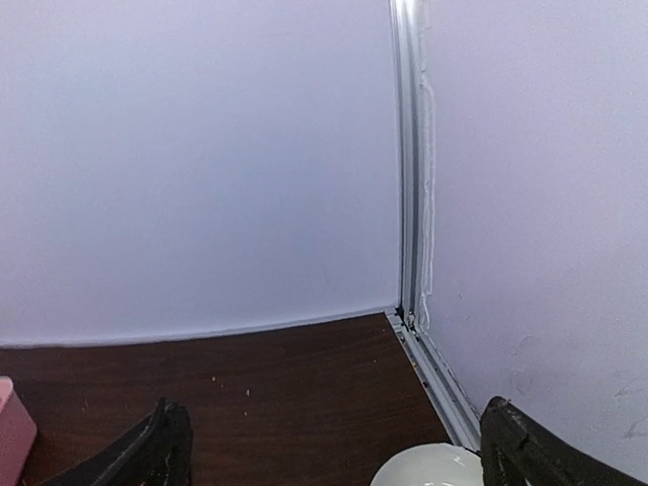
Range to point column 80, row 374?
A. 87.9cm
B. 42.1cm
B
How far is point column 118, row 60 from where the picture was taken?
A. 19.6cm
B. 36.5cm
B
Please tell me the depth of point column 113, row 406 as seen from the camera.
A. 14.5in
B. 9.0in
A
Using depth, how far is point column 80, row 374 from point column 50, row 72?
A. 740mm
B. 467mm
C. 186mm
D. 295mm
B
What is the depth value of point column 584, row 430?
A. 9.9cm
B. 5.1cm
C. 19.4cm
C
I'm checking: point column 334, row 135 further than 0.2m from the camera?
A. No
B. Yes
B
